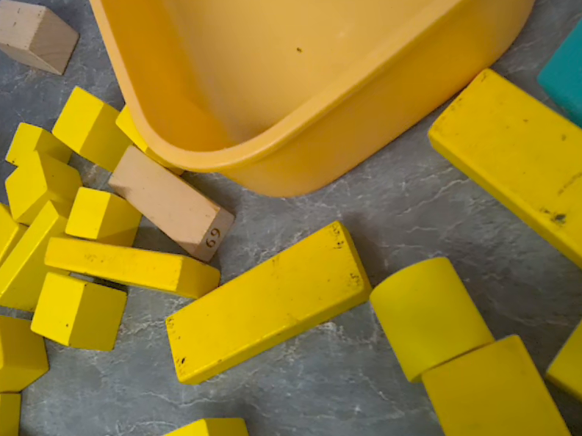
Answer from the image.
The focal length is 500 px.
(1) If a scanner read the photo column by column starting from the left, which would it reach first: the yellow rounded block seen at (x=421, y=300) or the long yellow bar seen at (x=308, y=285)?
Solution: the long yellow bar
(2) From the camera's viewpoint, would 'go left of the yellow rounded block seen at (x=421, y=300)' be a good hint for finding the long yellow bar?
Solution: yes
